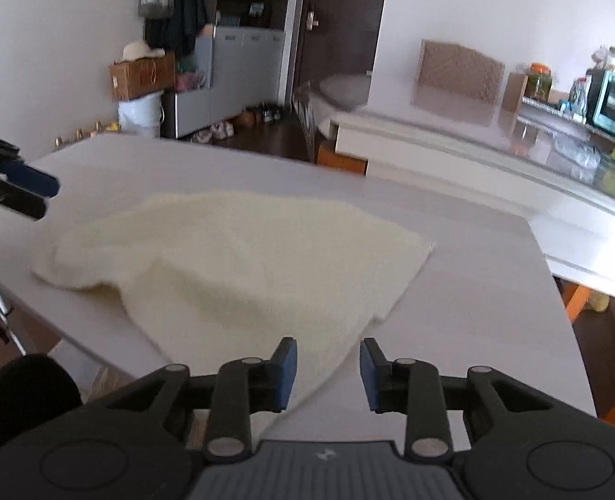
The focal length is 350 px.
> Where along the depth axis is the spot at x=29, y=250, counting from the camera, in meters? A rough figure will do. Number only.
0.27
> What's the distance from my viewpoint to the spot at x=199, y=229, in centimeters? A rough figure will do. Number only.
32
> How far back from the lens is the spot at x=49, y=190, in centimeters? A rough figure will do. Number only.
23
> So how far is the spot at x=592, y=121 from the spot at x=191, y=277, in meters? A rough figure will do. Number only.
1.78
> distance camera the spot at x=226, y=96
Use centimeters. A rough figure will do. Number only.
259
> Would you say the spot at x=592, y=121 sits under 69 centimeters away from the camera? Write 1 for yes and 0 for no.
0
